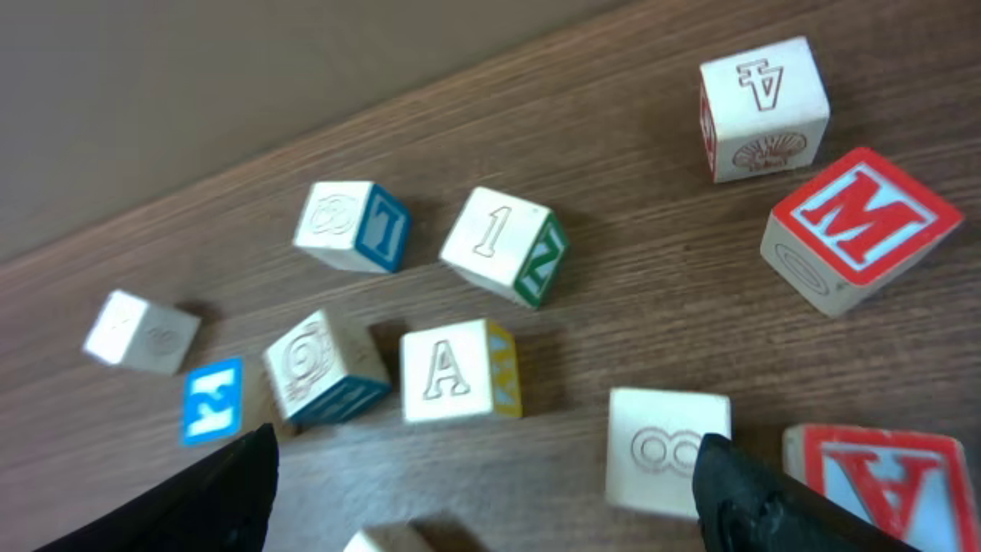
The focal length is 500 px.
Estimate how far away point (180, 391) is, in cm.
24.1
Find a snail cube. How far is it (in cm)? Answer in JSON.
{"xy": [764, 114], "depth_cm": 14.9}
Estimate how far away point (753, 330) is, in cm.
15.7
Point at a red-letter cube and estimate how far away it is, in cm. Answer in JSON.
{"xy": [853, 229], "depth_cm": 12.9}
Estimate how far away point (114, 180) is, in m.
0.290
